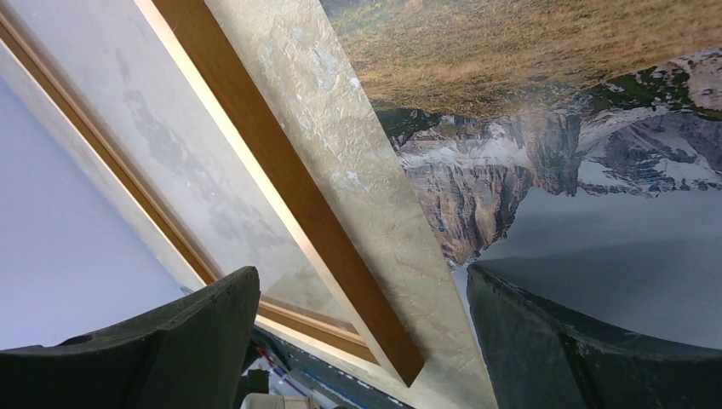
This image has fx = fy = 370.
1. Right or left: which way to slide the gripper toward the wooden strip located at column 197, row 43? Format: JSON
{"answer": "left"}
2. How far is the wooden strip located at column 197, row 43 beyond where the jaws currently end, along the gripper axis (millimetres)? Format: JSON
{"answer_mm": 75}
